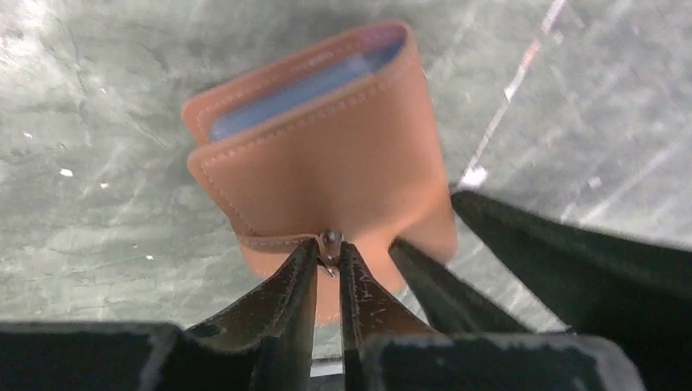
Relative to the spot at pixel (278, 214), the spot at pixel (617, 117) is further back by 5.8 centimeters.
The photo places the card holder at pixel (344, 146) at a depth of 13.0 centimeters.
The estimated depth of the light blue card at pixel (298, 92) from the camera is 12.9 centimeters.
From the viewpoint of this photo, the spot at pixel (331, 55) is 12.9 centimeters away.
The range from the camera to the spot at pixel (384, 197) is 14.8 centimeters.
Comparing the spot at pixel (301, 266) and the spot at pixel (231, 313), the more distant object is the spot at pixel (301, 266).
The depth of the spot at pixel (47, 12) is 10.6 centimeters.
